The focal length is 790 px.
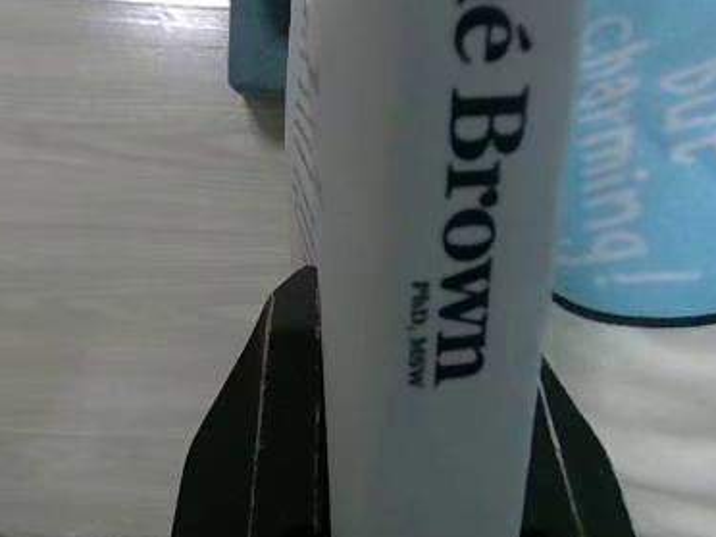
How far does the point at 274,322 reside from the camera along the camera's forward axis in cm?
8.2

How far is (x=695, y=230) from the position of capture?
0.196 meters

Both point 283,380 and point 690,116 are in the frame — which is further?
point 690,116

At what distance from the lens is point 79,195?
24.44 inches

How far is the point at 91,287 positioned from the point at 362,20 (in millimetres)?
623

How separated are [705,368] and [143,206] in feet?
1.663

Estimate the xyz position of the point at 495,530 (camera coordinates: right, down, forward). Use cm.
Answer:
(1.0, 2.0, 6.1)

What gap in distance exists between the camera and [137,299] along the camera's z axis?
0.634 meters

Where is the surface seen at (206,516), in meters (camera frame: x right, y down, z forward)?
(-0.013, 0.020, 0.066)

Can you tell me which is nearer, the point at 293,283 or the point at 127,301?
the point at 293,283

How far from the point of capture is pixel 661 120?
200 mm

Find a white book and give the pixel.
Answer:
[447,135]

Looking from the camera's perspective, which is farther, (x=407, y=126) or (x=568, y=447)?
(x=568, y=447)

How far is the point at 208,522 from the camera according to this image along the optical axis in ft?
0.215

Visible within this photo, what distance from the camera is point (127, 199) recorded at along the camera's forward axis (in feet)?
2.054

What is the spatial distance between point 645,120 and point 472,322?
0.545 ft

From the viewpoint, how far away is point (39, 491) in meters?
0.641

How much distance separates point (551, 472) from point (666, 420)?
0.496ft
